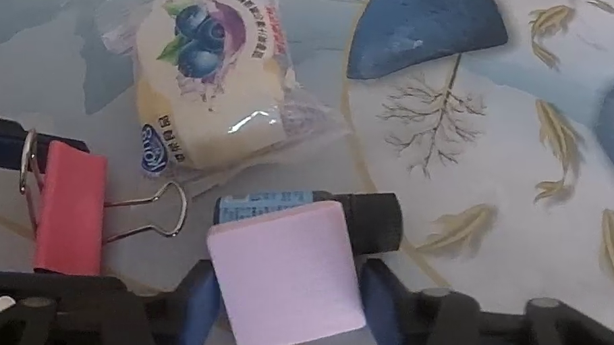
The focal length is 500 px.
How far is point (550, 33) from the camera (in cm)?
22.3
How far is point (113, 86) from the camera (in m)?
0.23
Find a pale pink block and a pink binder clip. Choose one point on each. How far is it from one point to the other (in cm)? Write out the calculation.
Pale pink block: pixel (285, 267), depth ≈ 14.0 cm
Pink binder clip: pixel (67, 219), depth ≈ 16.4 cm
Gap across the image ≈ 7.8 cm
Depth gap = 16.4 − 14.0 = 2.4 cm
Distance = √(gap across the image² + depth gap²) = √(7.8² + 2.4²) = 8.2 cm
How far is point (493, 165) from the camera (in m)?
0.19
